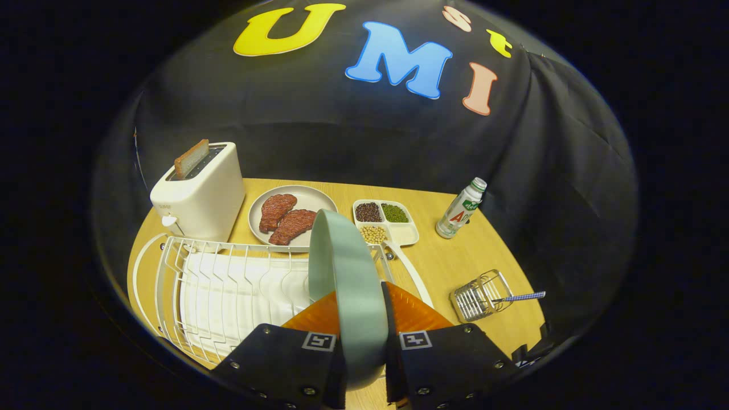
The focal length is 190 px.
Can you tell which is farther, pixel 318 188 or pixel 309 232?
pixel 318 188

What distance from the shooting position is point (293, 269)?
0.972ft

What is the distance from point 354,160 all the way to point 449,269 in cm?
50.3

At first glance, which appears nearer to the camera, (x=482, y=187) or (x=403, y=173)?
(x=482, y=187)

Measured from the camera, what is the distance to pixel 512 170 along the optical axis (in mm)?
741

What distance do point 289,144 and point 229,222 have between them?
0.35m

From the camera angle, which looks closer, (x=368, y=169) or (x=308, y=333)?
(x=308, y=333)

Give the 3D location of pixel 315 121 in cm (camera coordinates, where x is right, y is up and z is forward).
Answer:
(-16.3, 32.2, 49.2)

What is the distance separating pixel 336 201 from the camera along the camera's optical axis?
0.51 metres

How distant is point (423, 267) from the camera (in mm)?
394

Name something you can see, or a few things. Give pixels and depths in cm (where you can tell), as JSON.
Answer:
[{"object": "spoon", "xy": [521, 296]}, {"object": "basket", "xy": [478, 296]}, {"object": "dish rack", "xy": [227, 284], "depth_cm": 22.4}, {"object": "pale green plate", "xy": [347, 284], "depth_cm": 9.1}]

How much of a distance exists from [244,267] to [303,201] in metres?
0.24

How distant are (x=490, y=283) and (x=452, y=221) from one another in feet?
0.74

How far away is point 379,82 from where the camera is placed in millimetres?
448

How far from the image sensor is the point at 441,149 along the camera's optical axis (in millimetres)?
707

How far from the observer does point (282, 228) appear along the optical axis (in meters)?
0.35

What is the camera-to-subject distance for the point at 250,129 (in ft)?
1.41

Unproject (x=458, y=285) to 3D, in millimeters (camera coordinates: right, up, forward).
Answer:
(206, -193, 367)
